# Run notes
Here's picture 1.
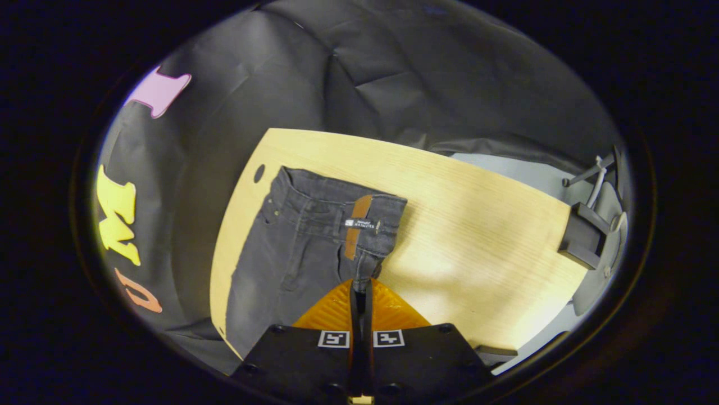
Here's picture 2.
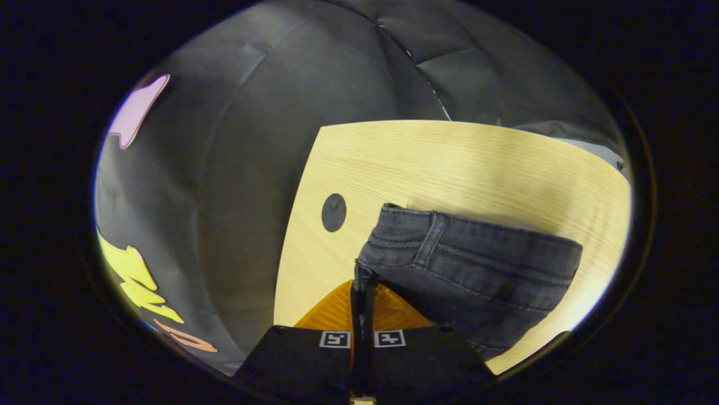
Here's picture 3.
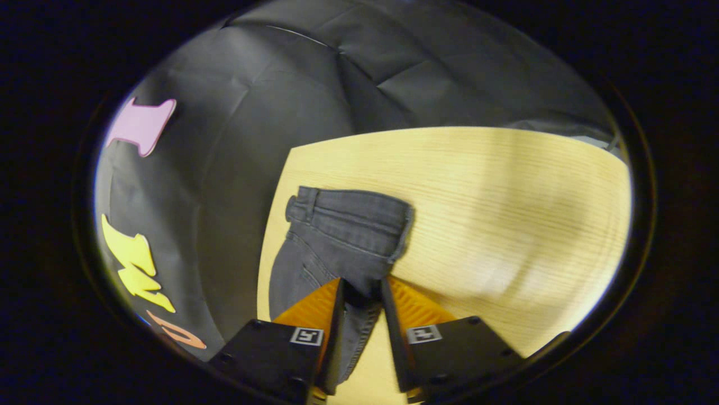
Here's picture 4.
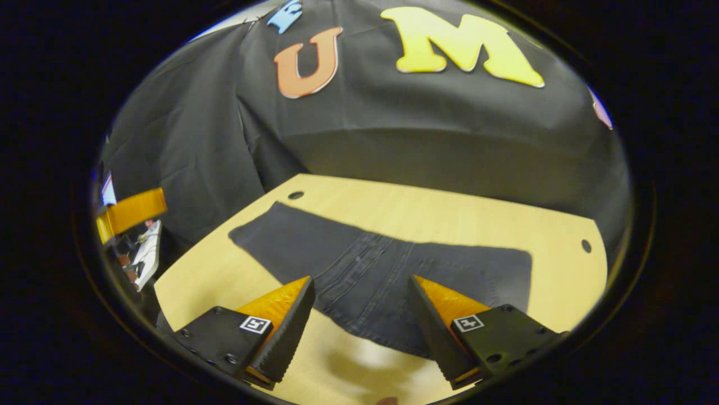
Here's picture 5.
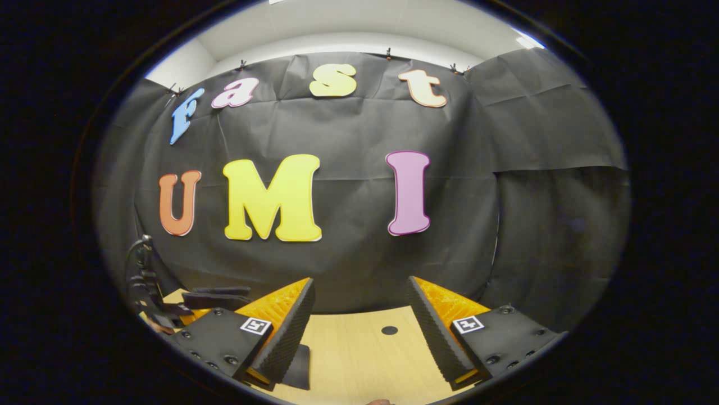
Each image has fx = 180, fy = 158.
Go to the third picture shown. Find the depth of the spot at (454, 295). Its depth is about 0.10 m.
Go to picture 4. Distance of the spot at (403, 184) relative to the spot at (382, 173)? Straight line: 0.08 m.
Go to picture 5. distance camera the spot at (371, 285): Roughly 0.64 m.
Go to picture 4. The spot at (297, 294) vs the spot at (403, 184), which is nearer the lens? The spot at (297, 294) is closest.
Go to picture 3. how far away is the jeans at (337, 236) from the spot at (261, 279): 0.41 m or so.
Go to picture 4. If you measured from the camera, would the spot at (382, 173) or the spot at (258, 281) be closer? The spot at (258, 281) is nearer.
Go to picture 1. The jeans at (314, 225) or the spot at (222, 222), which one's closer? The jeans at (314, 225) are nearer the lens.
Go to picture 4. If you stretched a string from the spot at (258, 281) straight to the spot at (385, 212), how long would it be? About 0.34 m.
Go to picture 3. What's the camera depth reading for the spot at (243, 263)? Looks like 0.41 m.
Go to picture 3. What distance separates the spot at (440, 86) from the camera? Roughly 0.50 m from the viewpoint.
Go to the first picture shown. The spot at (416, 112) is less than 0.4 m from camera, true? nope
